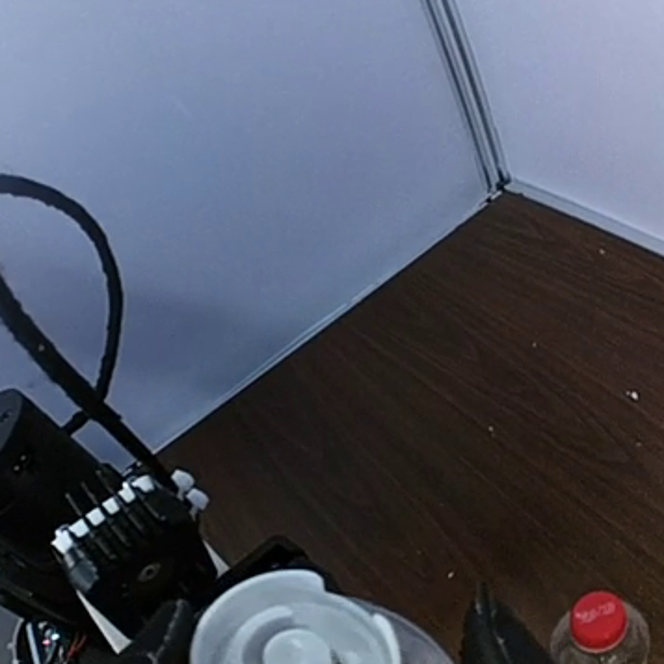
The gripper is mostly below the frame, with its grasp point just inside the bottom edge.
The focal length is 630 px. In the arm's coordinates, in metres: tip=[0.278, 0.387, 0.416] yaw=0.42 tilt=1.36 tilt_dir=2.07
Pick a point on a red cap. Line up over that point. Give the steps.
Red cap: at (599, 614)
Spot straight below the gripper: (331, 633)
Offset right in the picture ≈ 0.052 m
Offset up in the picture ≈ 0.081 m
Picture right, in the arm's axes = (cos(yaw), sin(yaw)) = (cos(0.42), sin(0.42)) = (0.913, 0.408)
Picture up, in the arm's axes = (-sin(yaw), cos(yaw)) = (-0.408, 0.913)
Move = offset right × picture right + offset up × picture up = 0.052 × (0.913, 0.408) + 0.081 × (-0.408, 0.913) = (0.014, 0.095) m
Goal = tip + move = (0.278, 0.387) + (0.014, 0.095) = (0.292, 0.482) m
Length of the move = √(0.014² + 0.095²) = 0.096 m
Lined up already (within 0.02 m)? 0.096 ≥ 0.02, so no
